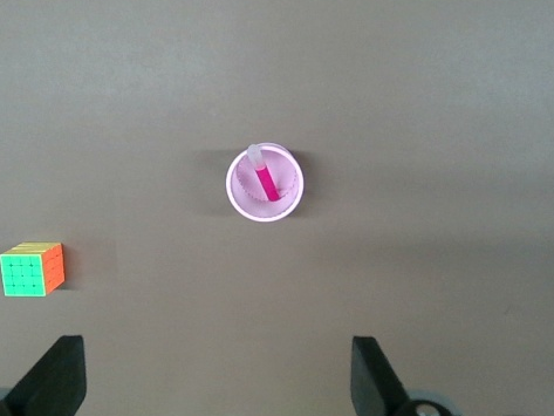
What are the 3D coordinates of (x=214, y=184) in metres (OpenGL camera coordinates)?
(-0.087, 0.033, -0.626)

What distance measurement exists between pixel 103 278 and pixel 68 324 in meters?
0.10

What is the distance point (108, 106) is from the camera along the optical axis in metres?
0.61

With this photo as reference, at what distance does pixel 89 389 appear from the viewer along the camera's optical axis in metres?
0.69

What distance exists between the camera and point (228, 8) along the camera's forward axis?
0.58 metres

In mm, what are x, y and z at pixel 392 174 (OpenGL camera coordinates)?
(155, 46, -622)

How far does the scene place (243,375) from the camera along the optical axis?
26.91 inches

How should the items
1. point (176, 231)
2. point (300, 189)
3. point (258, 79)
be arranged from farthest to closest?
point (176, 231), point (258, 79), point (300, 189)

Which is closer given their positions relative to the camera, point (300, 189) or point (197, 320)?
point (300, 189)

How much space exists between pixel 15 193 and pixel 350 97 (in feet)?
1.61

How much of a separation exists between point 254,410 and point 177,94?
48.1cm

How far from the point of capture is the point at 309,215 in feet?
2.08

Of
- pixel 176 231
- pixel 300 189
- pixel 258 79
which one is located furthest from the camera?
pixel 176 231

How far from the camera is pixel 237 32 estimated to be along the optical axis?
58.6cm

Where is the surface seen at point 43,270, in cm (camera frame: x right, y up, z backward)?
(-31.8, -8.5, -59.9)

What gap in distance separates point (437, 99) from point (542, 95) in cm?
13.3

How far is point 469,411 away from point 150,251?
20.54 inches

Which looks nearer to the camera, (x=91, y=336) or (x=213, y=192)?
(x=213, y=192)

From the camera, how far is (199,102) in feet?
1.98

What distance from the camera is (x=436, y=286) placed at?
654 millimetres

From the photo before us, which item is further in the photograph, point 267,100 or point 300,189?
point 267,100

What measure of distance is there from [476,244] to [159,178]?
1.462ft

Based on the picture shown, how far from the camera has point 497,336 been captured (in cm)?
66.7
